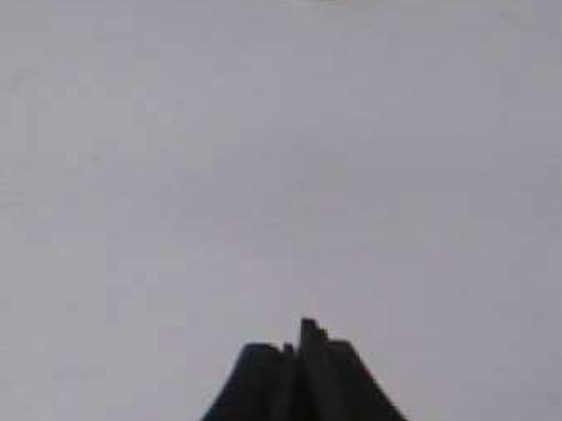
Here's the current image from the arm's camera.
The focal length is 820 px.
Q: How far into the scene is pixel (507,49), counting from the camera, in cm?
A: roughly 43.1 centimetres
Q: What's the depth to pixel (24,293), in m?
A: roughly 0.334 metres
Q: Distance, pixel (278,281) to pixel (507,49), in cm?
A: roughly 18.7 centimetres
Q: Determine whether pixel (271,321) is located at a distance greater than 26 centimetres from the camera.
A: yes
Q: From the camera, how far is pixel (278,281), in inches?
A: roughly 13.6 inches
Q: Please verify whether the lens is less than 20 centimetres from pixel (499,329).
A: no
